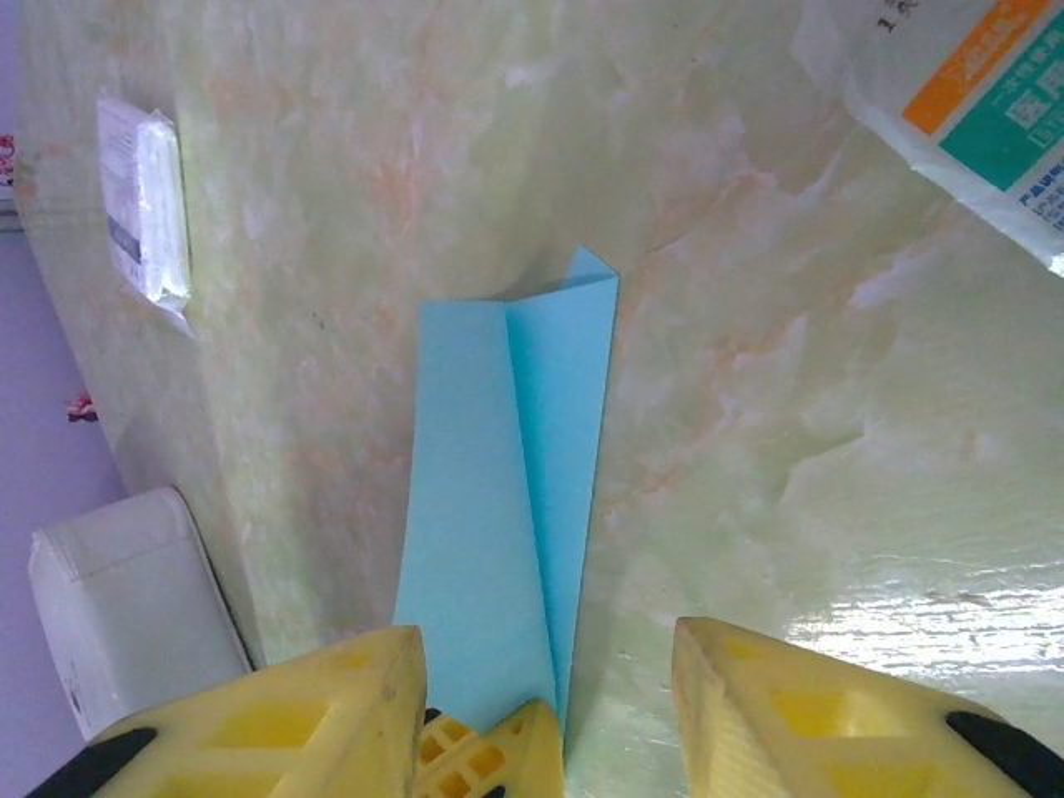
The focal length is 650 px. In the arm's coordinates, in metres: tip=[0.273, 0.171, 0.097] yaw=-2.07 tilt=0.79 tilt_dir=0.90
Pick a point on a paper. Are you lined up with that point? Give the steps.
Paper: at (511, 373)
Going straight down, the gripper lands at: (804, 472)
Gap right in the image ≈ -0.092 m
Gap up in the image ≈ 0.009 m
Image right, in the arm's axes = (cos(yaw), sin(yaw)) = (cos(-2.07), sin(-2.07)) = (-0.479, -0.878)
Image up, in the arm's axes = (-sin(yaw), cos(yaw)) = (0.878, -0.479)
Move = gap right * image right + gap up * image up = -0.092 * (-0.479, -0.878) + 0.009 * (0.878, -0.479) = (0.052, 0.076) m
Target = tip + move = (0.273, 0.171) + (0.052, 0.076) = (0.325, 0.247) m
Distance to move = sqrt(0.052^2 + 0.076^2) = 0.092 m
Lined up (within 0.02 m)? 0.092 >= 0.02, so no
